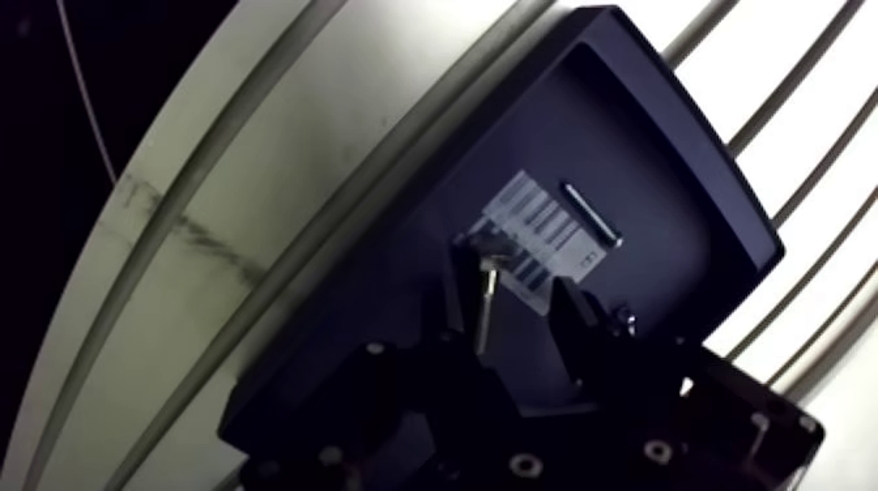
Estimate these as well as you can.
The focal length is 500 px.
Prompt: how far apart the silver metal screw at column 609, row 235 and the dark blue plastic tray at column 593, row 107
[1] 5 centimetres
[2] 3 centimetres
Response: [1] 5 centimetres

